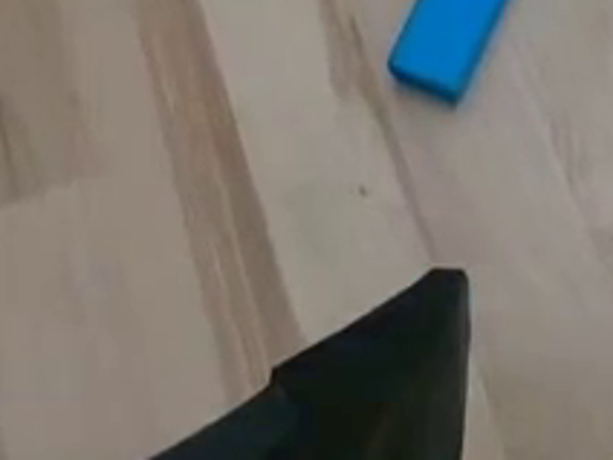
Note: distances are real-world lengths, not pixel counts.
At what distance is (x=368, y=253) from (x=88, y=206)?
0.305ft

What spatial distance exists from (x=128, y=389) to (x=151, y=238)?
4.7 centimetres

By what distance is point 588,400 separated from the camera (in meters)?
0.275

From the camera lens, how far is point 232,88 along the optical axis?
12.74 inches

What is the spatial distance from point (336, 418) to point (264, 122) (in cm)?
25.3

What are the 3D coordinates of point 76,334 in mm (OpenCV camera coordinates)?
(-68, 31, 322)

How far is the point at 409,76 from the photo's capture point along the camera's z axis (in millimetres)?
295

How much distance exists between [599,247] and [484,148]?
49mm

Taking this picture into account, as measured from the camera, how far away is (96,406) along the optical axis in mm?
316

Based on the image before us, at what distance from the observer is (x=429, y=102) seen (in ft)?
1.001

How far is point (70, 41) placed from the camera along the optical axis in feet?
1.122

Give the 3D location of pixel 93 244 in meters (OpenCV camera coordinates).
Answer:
(-0.064, 0.004, 0.326)

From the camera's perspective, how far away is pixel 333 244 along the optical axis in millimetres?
305

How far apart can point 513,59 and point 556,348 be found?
0.312 ft

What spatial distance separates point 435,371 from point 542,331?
208mm

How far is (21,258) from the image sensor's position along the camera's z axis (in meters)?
0.332

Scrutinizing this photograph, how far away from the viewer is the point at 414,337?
8.4 centimetres

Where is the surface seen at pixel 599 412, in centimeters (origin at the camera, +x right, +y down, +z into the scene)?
(8.7, 5.5, 27.4)
